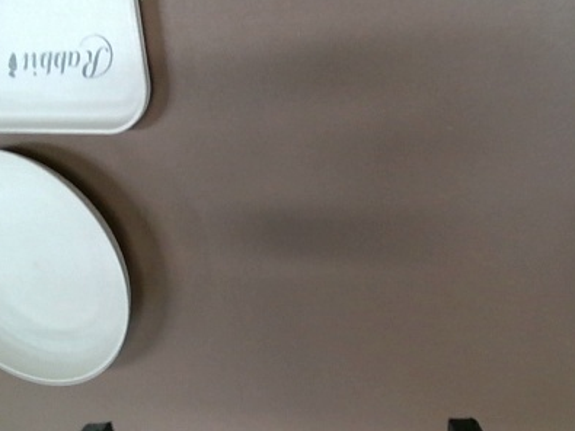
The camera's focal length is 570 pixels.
camera to pixel (562, 284) longer than camera to pixel (409, 425)? Write 1 for yes and 0 for no.
=> 0
how far between pixel (409, 425) and pixel (211, 310)
=> ~16.8 centimetres
How far is pixel (16, 372) from where the picture was taken?
=> ~49.7 centimetres
Is pixel (534, 98) less than 38 centimetres out from the lens? Write 1 for yes and 0 for no.
=> 1
